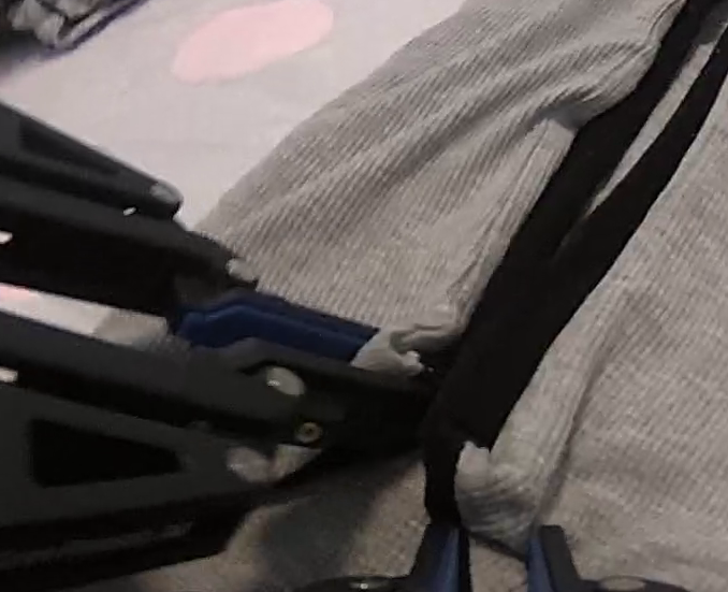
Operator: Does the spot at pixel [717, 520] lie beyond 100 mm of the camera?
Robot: Yep.
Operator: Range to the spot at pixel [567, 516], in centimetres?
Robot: About 15.7 cm.
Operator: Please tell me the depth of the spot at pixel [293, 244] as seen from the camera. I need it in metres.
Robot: About 0.224 m.
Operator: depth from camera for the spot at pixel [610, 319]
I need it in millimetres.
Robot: About 187 mm.
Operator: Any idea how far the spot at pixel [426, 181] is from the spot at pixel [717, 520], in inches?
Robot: About 5.0 in.
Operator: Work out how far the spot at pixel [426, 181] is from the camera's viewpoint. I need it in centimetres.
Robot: About 23.2 cm.
